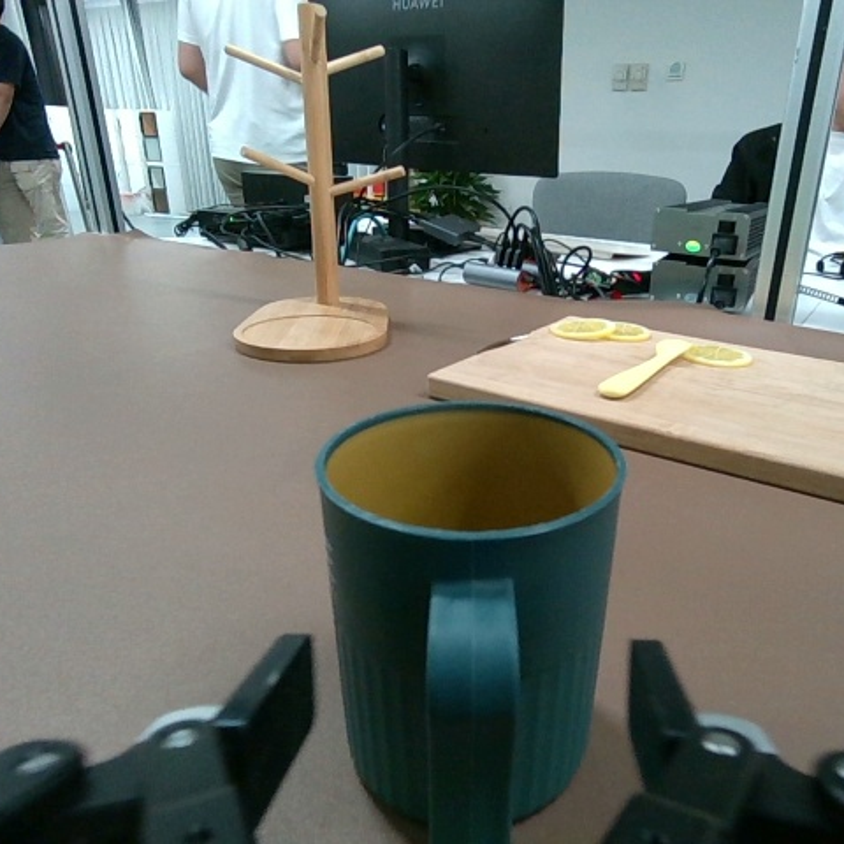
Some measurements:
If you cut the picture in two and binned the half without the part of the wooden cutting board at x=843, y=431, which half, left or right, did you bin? Left
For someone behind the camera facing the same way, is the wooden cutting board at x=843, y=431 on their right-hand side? Yes
